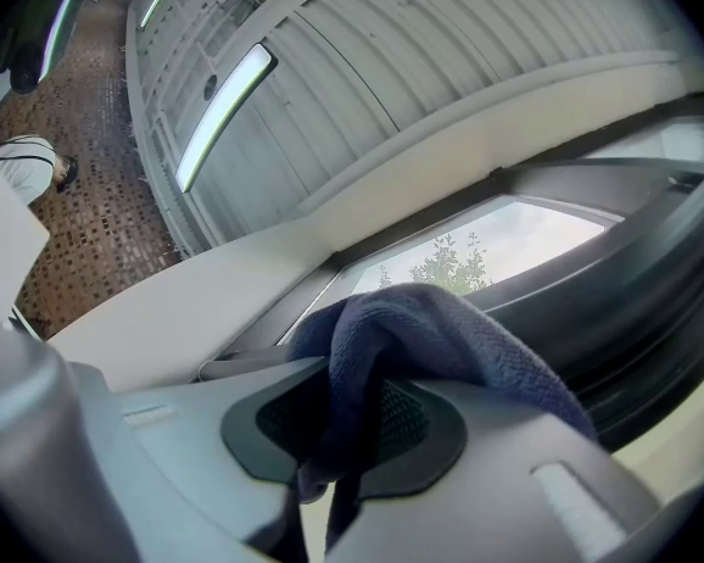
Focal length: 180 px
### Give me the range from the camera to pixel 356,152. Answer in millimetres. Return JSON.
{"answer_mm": 1015}

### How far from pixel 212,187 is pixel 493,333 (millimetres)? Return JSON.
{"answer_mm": 2237}

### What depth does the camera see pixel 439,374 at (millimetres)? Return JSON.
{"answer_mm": 83}

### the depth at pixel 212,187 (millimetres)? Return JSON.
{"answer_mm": 1450}

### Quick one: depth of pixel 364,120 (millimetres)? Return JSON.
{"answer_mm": 898}

